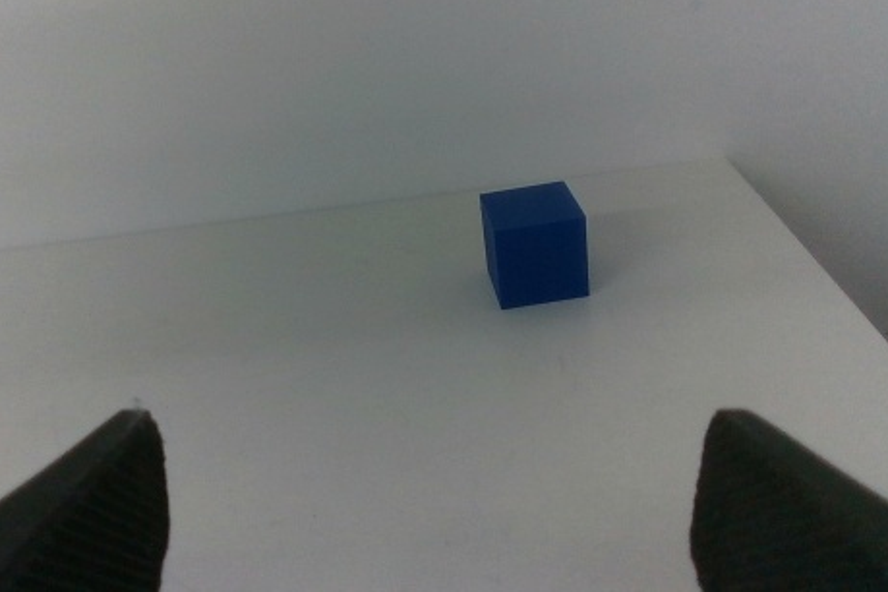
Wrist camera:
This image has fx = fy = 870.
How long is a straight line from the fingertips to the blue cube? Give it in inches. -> 14.3
